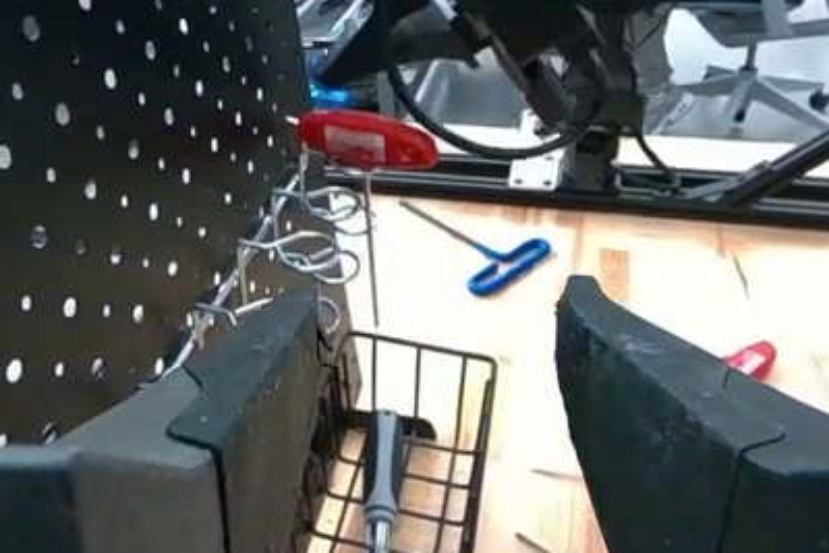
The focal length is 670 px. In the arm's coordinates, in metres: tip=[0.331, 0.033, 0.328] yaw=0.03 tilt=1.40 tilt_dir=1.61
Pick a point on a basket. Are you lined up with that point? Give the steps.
Basket: at (419, 421)
Spot straight below the gripper: below the image
Offset right in the image ~ -0.013 m
Offset up in the image ~ 0.253 m
Image right, in the arm's axes = (cos(yaw), sin(yaw)) = (cos(0.03), sin(0.03)) = (1.000, 0.030)
Image up, in the arm's axes = (-sin(yaw), cos(yaw)) = (-0.030, 1.000)
Move = offset right * image right + offset up * image up = -0.013 * (1.000, 0.030) + 0.253 * (-0.030, 1.000) = (-0.021, 0.253) m
New position = tip + move = (0.331, 0.033) + (-0.021, 0.253) = (0.310, 0.286) m
Length of the move = sqrt((-0.021)**2 + 0.253**2) = 0.254 m
Lined up (within 0.02 m)? 0.254 >= 0.02, so no
